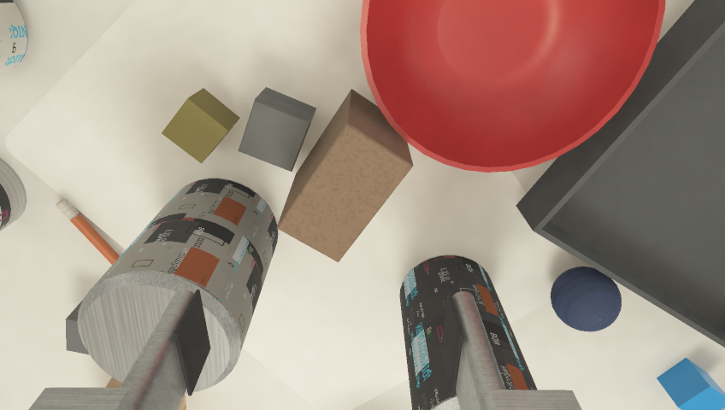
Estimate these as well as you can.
Prompt: Checking: how far is the block at (276, 128) from the can at (191, 254)?
a) 2.9cm b) 7.9cm c) 4.8cm d) 1.8cm
Response: b) 7.9cm

Prompt: Would the block at (276, 128) be more than 17cm from the camera in this shot?
a) No b) Yes
Response: b) Yes

Prompt: The bowl at (504, 73) vs point (691, 232): is the first one farther from the camera?
a) Yes b) No
Response: b) No

Prompt: Given 60cm, is the ball at (586, 299) nearer the camera than that?
a) Yes b) No
Response: a) Yes

Prompt: what is distance of the box at (345, 178) to the camera
a) 44.4cm b) 21.0cm
Response: b) 21.0cm

Prompt: So which is further, the pen at (87, 231) or the can at (191, 254)?
a) the can b) the pen
Response: b) the pen

Prompt: Compute the depth of point (657, 77) in camera coordinates.
a) 16.0cm b) 23.6cm c) 10.9cm
Response: b) 23.6cm

Prompt: Say the depth of point (724, 97).
a) 11.9cm b) 56.8cm c) 26.0cm d) 5.5cm
Response: c) 26.0cm

